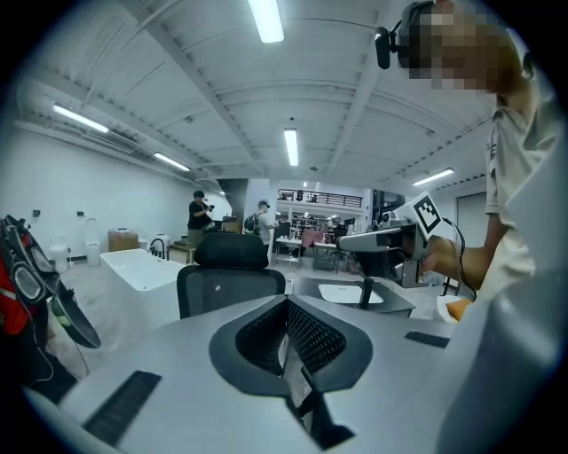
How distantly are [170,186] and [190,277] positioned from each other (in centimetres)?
499.0

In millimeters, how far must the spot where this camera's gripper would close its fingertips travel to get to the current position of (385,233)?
165

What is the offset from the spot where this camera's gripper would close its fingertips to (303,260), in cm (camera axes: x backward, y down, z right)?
(-373.1, 87.6, 55.0)

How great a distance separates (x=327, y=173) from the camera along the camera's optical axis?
3.446m

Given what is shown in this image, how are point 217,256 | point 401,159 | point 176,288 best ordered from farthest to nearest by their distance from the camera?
1. point 401,159
2. point 176,288
3. point 217,256

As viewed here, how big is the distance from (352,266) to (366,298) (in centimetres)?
332.5

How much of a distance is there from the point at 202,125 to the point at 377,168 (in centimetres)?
412.2

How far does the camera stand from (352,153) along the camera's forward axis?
8.419 ft

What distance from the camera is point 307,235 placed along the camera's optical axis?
13.391ft

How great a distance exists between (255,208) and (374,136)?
11.876 ft

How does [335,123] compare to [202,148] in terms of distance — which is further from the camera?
[202,148]

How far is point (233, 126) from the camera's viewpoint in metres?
1.931

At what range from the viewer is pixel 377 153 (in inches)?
91.58

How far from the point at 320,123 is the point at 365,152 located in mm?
1250

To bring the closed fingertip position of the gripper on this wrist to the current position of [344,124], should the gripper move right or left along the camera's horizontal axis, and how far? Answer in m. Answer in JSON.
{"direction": "right", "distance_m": 0.937}

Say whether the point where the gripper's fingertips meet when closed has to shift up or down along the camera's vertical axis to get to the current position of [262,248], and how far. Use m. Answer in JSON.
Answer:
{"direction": "down", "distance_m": 0.046}

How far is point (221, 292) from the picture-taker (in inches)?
22.66

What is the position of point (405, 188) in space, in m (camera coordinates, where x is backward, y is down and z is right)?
(-3.418, -1.316, 3.922)

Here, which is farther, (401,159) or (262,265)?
(401,159)

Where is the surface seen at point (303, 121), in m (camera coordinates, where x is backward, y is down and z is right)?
(-1.865, -1.769, 0.301)

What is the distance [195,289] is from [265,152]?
10.881ft

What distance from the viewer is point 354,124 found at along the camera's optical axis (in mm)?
1486

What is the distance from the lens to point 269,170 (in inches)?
154.55

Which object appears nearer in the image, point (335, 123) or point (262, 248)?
point (262, 248)

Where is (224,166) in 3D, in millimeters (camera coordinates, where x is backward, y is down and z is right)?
(-3860, -2001, -1914)

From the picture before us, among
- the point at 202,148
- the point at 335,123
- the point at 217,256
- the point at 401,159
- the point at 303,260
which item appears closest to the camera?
the point at 217,256

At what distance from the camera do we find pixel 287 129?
172.5 cm
